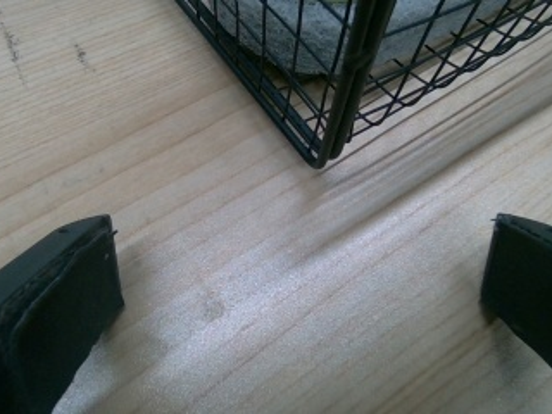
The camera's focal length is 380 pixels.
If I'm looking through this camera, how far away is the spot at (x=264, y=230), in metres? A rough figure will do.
About 0.11m.
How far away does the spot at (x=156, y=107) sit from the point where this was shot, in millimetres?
Close to 123mm.
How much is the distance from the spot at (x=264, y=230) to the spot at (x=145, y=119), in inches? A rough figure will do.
Estimated: 2in.
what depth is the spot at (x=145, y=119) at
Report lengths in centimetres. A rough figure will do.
About 12cm from the camera.
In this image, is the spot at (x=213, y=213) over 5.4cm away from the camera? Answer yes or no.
Yes
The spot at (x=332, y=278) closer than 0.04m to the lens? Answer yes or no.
No
